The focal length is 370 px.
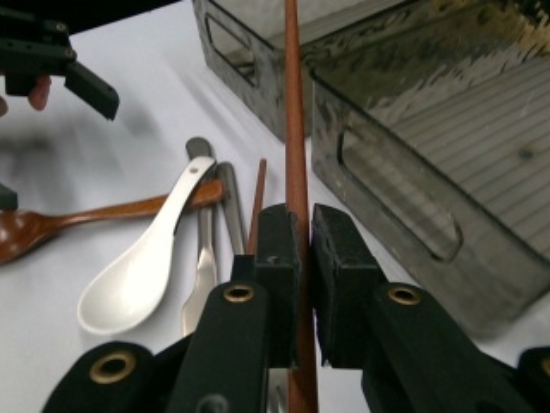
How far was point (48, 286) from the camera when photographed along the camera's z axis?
22.2 cm

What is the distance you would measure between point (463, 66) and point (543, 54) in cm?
10.6

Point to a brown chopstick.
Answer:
(296, 129)

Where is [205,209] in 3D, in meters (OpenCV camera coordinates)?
(-0.045, 0.002, 0.242)

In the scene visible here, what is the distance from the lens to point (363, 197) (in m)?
0.216

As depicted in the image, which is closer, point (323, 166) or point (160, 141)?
point (323, 166)

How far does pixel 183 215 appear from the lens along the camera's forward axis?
0.813 ft

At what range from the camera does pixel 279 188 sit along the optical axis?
25.7cm

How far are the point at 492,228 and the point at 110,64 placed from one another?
38.1 centimetres

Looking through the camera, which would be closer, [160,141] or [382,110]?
[382,110]

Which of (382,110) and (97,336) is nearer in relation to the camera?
(97,336)

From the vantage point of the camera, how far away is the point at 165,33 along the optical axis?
0.413 metres

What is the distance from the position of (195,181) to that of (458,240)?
0.157 m

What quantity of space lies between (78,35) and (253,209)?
0.347 meters

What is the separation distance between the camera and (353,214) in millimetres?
236

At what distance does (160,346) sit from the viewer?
0.194 m

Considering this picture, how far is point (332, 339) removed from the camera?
2.95 inches

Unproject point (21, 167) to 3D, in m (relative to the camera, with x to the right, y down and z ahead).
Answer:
(-0.203, -0.031, 0.291)
